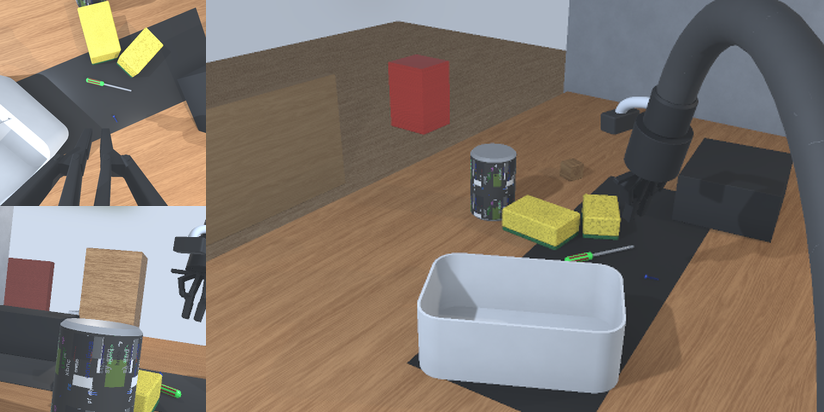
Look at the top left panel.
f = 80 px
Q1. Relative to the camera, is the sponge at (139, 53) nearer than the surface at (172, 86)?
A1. Yes

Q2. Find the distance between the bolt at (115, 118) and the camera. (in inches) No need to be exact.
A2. 8 in

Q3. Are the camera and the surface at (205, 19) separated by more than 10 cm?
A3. Yes

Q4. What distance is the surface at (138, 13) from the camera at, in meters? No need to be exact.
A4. 0.21 m

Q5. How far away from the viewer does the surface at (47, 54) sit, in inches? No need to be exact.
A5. 8 in

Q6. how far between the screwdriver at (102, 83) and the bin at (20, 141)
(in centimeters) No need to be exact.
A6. 25 cm

